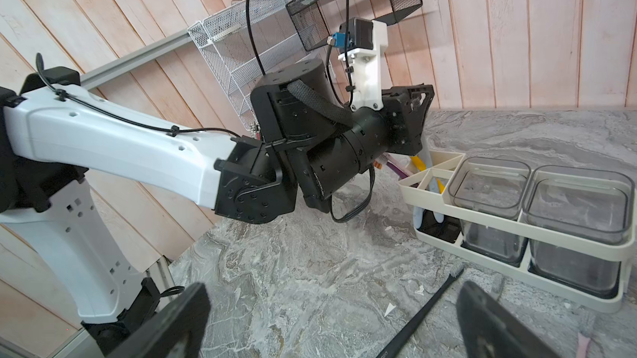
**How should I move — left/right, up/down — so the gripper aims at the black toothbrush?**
2.7 inches right; 10.1 inches down.

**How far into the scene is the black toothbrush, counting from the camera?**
12.4 inches.

